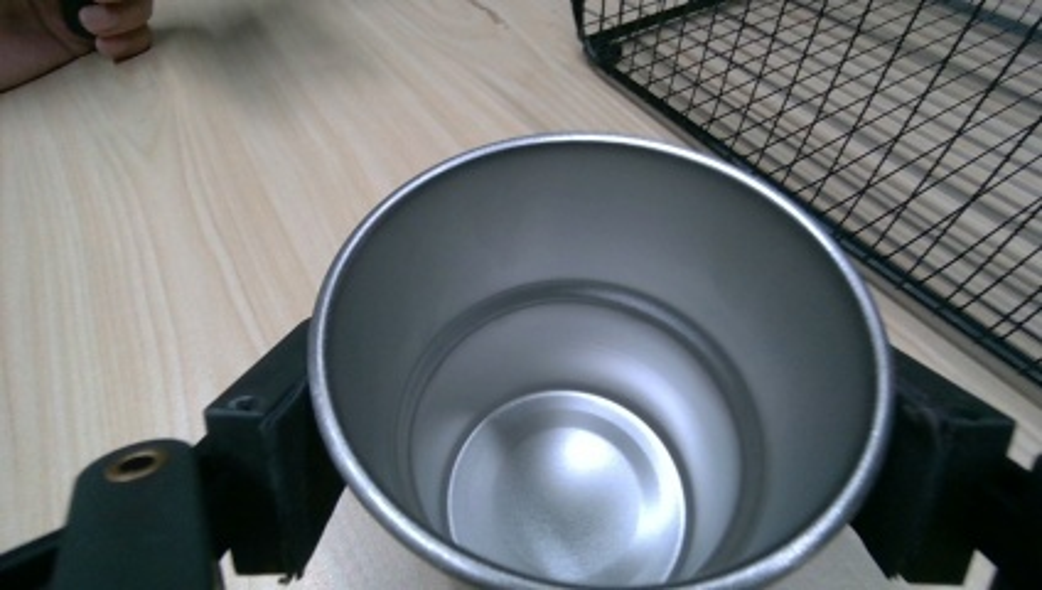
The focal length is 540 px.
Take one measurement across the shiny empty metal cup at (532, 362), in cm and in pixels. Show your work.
True size: about 6.8 cm
Opposite edges: (308, 362), (890, 362)
Size in pixels = 890 - 308 = 582 px
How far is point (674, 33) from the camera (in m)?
0.294
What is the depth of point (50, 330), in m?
0.179
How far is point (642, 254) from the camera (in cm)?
9.8
